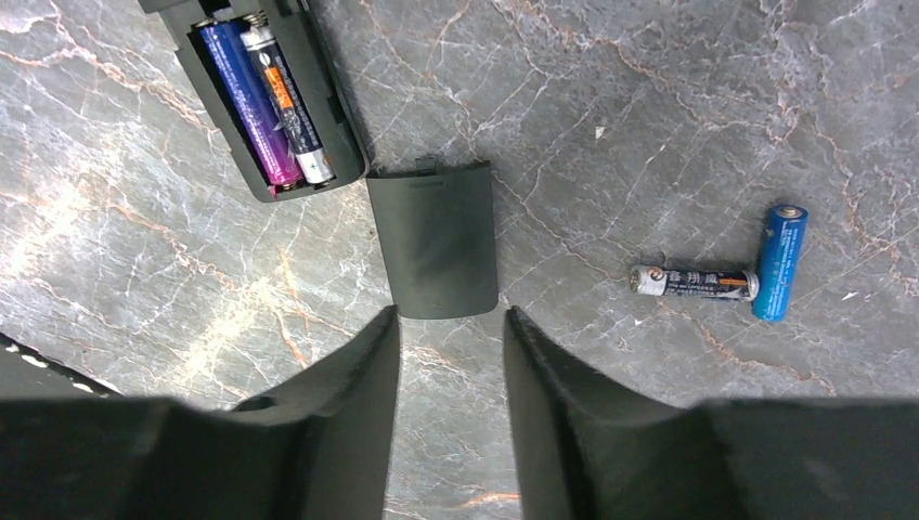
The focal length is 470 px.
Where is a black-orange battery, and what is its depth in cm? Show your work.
Position in the image: (652, 281)
Edges: (629, 279), (757, 286)
Size in the image = sqrt((757 - 629)^2 + (286 - 279)^2) = 128 px
Actual size: about 4.3 cm
Depth = focal length * actual size / size in the image = 470 * 4.3 / 128 = 15.8 cm
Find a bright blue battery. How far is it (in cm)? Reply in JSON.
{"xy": [786, 226], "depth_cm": 14.4}
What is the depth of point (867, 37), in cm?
12.3
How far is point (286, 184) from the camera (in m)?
0.138
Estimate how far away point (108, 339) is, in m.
0.189
